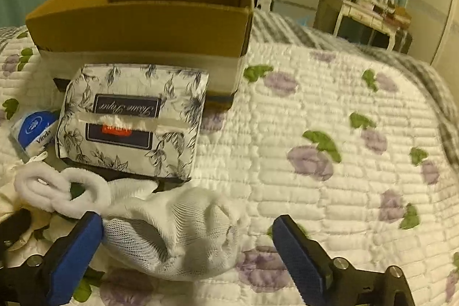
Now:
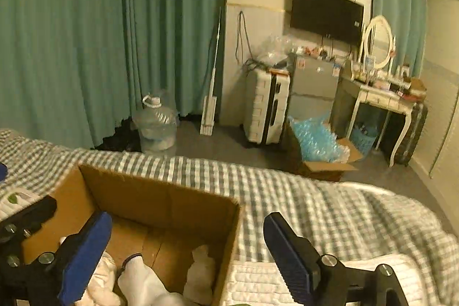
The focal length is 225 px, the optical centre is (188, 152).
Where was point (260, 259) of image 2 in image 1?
[268, 42]
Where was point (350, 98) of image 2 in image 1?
[333, 12]
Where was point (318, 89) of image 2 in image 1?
out of view
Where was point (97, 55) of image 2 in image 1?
out of view
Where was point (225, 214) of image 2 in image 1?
out of view
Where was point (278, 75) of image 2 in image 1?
out of view
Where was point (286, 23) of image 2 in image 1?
out of view
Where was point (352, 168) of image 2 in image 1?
hidden
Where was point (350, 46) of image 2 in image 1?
out of view
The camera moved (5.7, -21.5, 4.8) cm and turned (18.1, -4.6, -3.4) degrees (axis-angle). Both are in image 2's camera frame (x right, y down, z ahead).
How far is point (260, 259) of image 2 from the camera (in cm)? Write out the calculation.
In image 1: (268, 42)
Lens distortion: too large to triangulate
Depth by eye: about 28.5 cm
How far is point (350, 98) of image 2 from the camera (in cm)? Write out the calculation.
In image 1: (333, 12)
Lens distortion: too large to triangulate
Depth by eye: about 151.6 cm
